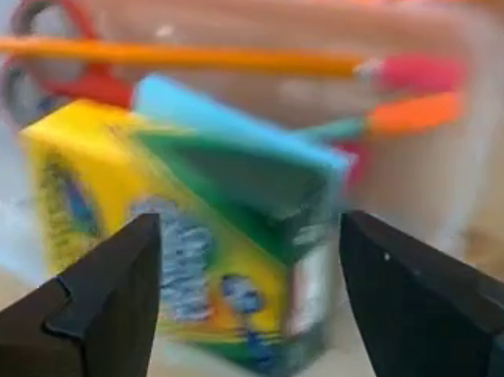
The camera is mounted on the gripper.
Operator: How long is a straight line from the fingertips to the orange pencil at (169, 55)? Round it. Answer in a sentence.
Robot: The orange pencil at (169, 55) lies roughly 11 cm from the fingertips.
Operator: How much space is there between your fingertips and the yellow-green box at (177, 246)? Round it. Answer in a sentence.
Robot: The yellow-green box at (177, 246) lies roughly 5 cm from the fingertips.
Operator: fingertip offset to the light-blue notepad at (225, 131) in gripper frame? Round it. Answer in a sentence.
Robot: To bring the fingertips to the light-blue notepad at (225, 131), the gripper must move 1 cm to the left, 0 cm up and 6 cm forward.
